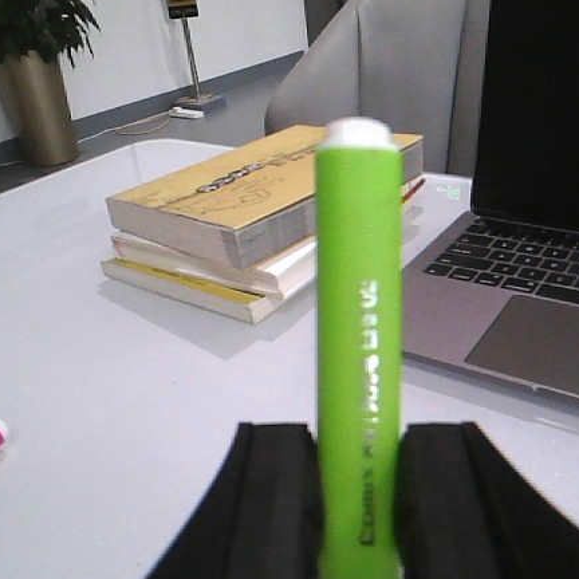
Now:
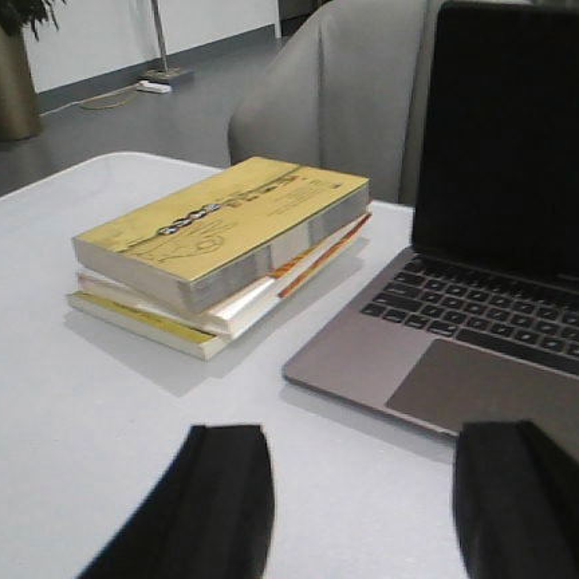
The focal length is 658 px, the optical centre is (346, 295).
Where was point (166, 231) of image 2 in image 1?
[207, 188]
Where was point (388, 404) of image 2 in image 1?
[467, 359]
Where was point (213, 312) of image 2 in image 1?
[261, 268]
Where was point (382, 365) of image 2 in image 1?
[455, 322]
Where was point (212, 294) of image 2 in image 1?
[259, 248]
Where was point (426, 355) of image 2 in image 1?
[506, 311]
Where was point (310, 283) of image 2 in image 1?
hidden
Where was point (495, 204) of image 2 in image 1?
[571, 152]
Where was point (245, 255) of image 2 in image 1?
[294, 206]
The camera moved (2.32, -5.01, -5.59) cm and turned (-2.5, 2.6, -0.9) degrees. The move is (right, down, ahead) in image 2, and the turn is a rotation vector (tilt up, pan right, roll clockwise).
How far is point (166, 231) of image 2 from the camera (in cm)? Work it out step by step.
Match in image 1: (207, 188)
Lens distortion: small
Without the rotation = (207, 188) rotated by (2.5, -2.6, 0.9) degrees = (176, 155)
Disparity in y = 155 − 231 = -76 px
Pixels from centre = 155 − 295 = -140 px
Depth = (focal length × move down − pixels from centre × move ahead) / disparity = (658 × (-5.01) − (-140) × (-5.59)) / (-76) = (-3296.58 − 782.6) / (-76) = -4079.18 / (-76) = 53.7 cm
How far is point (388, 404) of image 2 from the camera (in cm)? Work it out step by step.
Match in image 1: (467, 359)
Lens distortion: small
Without the rotation = (467, 359) rotated by (2.5, -2.6, 0.9) degrees = (435, 331)
Disparity in y = 331 − 404 = -73 px
Pixels from centre = 331 − 295 = 36 px
Depth = (focal length × move down − pixels from centre × move ahead) / disparity = (658 × (-5.01) − 36 × (-5.59)) / (-73) = (-3296.58 − (-201.24)) / (-73) = -3095.34 / (-73) = 42.4 cm
